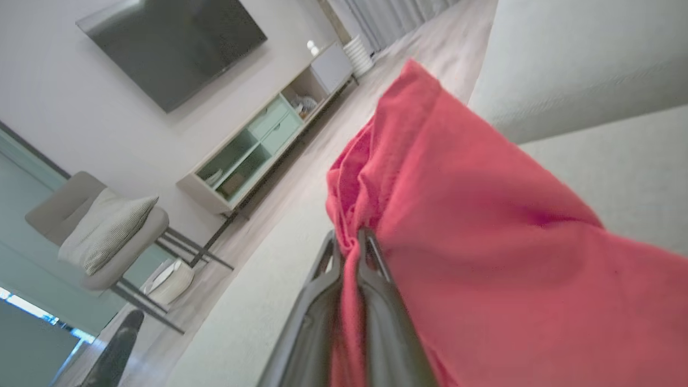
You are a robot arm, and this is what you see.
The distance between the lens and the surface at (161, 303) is 69.1 in.
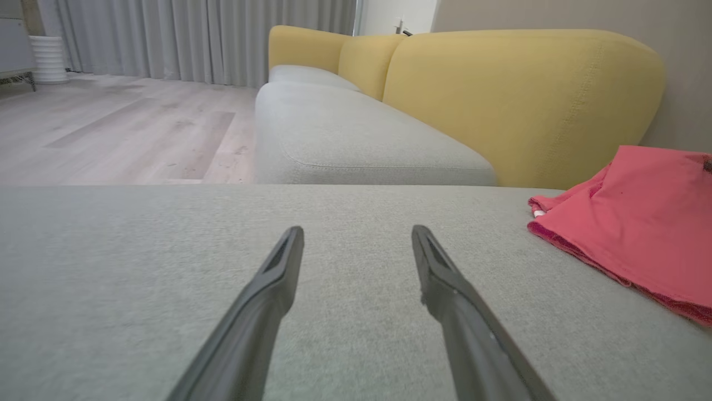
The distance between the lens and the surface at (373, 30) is 99.7 in.
